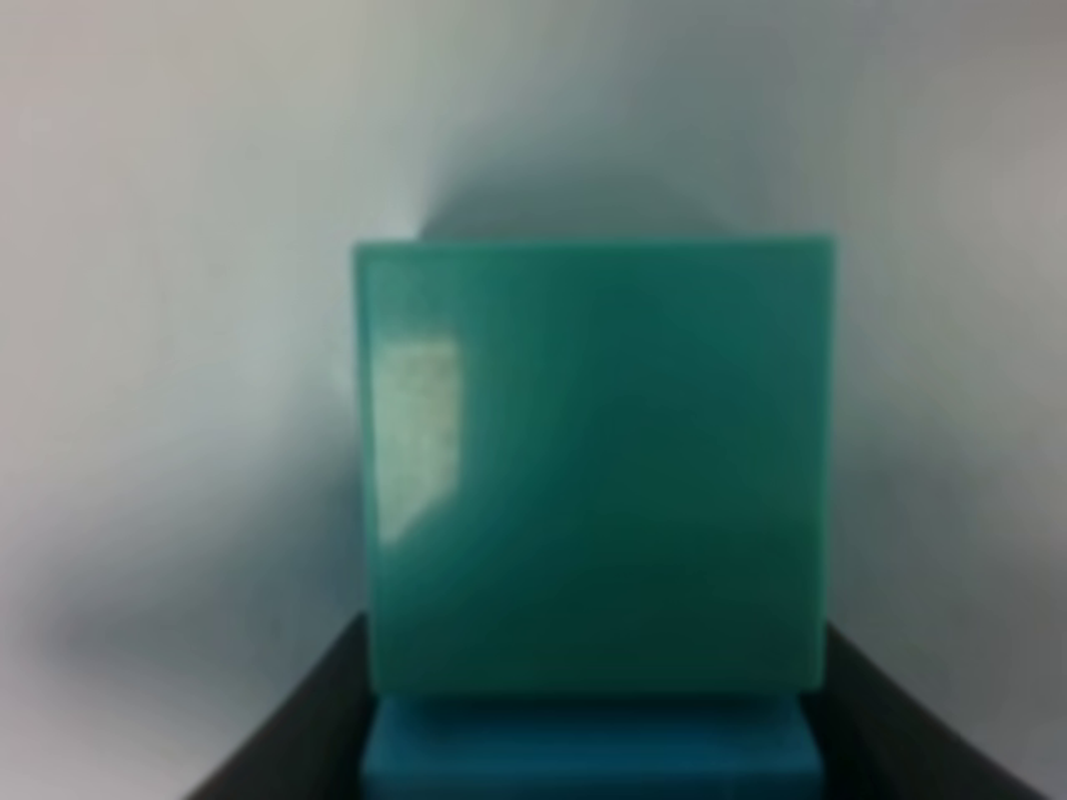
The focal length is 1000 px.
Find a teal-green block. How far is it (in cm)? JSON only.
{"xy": [592, 465], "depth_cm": 9.0}
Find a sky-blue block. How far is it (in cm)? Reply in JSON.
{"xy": [592, 750], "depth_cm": 9.4}
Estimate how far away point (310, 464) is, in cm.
13.1
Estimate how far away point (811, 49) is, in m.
0.117
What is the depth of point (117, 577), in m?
0.135
